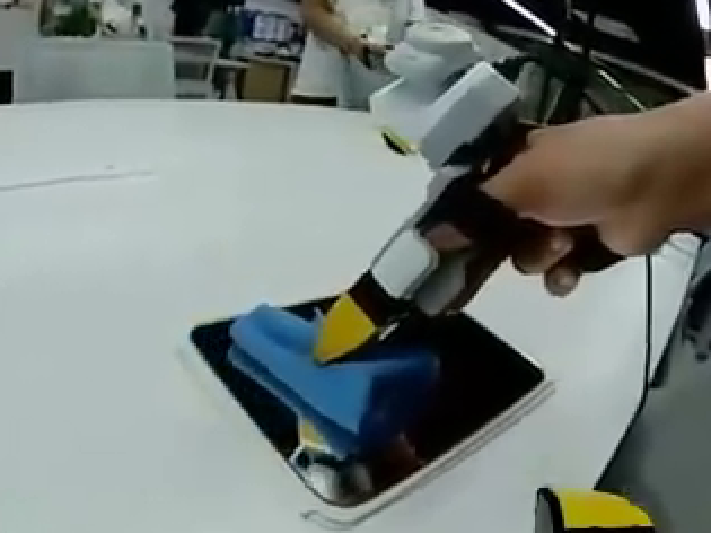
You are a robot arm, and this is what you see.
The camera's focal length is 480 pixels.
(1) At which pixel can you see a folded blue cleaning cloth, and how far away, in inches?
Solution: column 323, row 371, 10.4 inches
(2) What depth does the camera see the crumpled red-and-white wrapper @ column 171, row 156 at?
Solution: Not in view.
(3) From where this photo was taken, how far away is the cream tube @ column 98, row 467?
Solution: Not in the image.
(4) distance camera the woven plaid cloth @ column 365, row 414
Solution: Not in frame.
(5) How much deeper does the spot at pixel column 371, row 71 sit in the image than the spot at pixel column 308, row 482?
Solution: 59.4 inches.
